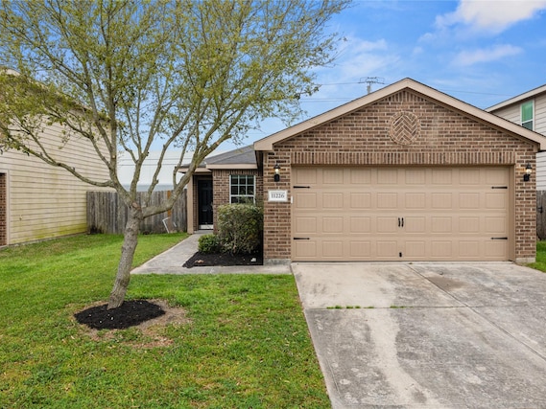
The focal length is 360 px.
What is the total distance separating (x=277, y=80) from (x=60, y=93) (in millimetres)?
2778

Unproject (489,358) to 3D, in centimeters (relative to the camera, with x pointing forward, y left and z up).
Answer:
(353, -215, -153)

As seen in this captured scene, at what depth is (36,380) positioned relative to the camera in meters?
3.10

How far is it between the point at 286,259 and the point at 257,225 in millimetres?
1609

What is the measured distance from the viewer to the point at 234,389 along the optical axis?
2.94 metres

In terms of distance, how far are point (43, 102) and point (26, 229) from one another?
369 inches

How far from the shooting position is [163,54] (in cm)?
467

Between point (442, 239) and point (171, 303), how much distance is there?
608 centimetres

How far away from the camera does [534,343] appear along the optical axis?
12.7ft

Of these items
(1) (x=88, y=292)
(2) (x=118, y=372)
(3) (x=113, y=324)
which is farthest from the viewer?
(1) (x=88, y=292)

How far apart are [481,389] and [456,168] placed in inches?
236

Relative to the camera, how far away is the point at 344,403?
2.80 metres

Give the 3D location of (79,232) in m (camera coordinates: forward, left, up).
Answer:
(14.80, 8.00, -1.15)

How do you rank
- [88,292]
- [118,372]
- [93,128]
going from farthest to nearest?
[93,128] → [88,292] → [118,372]

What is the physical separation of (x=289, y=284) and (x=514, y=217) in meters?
5.40

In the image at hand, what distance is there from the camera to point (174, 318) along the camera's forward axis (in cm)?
458

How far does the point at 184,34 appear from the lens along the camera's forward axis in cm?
469

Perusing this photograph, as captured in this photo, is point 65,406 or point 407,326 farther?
point 407,326

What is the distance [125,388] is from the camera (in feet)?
9.72

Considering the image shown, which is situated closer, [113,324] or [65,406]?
[65,406]

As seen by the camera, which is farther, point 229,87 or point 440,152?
point 440,152

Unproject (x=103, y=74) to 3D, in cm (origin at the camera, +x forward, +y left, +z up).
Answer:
(447, 212, 163)

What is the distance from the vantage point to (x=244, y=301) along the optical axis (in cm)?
519
